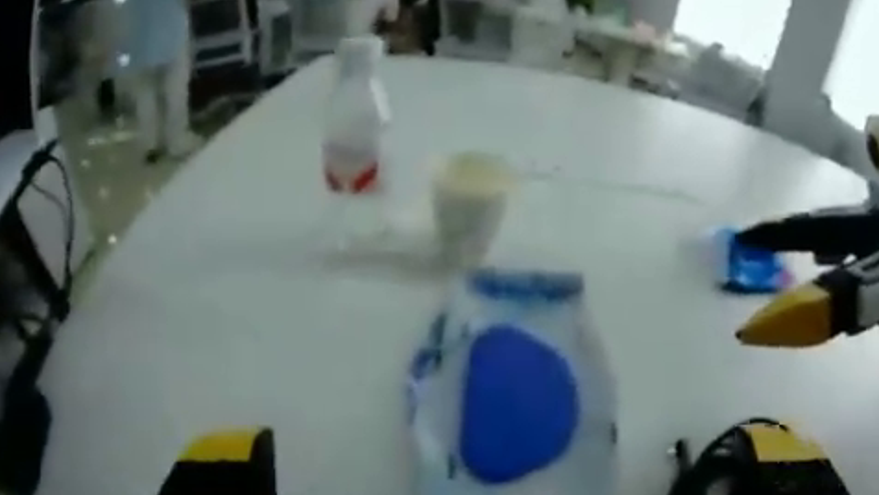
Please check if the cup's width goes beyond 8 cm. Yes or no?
no
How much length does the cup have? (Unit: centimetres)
9.5 cm
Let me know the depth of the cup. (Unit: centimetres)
29.7 cm
